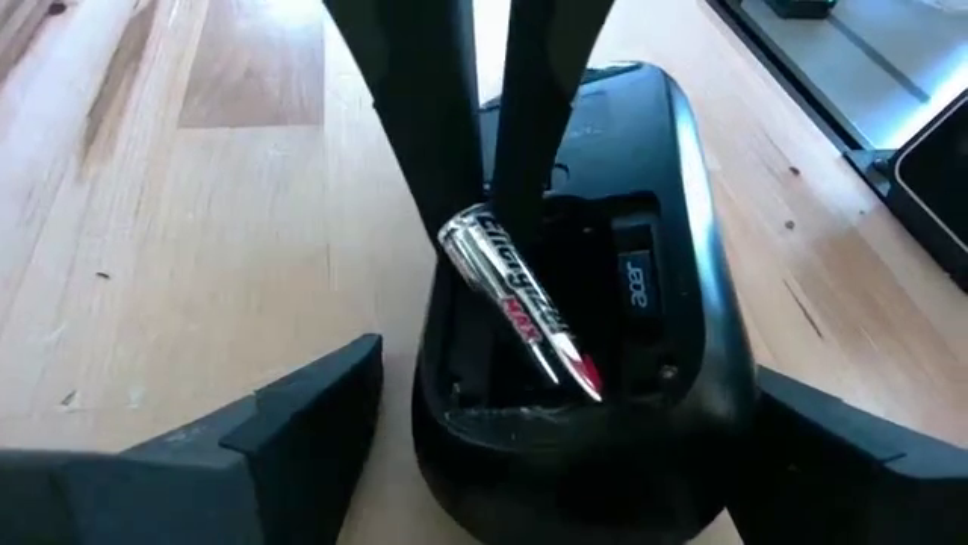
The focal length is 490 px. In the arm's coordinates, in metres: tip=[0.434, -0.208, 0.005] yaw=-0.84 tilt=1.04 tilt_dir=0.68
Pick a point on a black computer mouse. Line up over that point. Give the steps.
Black computer mouse: at (682, 227)
Going straight down, the gripper lands at: (533, 362)
Error right in the image ≈ 0.020 m
Error up in the image ≈ 0.005 m
Image right, in the arm's axes = (cos(yaw), sin(yaw)) = (cos(-0.84), sin(-0.84)) = (0.667, -0.745)
Image up, in the arm's axes = (-sin(yaw), cos(yaw)) = (0.745, 0.667)
Move = error right · image right + error up · image up = 0.020 · (0.667, -0.745) + 0.005 · (0.745, 0.667) = (0.017, -0.012) m
Goal = tip + move = (0.434, -0.208) + (0.017, -0.012) = (0.451, -0.220) m
Length of the move = √(0.017² + (-0.012)²) = 0.021 m
Lined up already (within 0.02 m)? 0.021 ≥ 0.02, so no
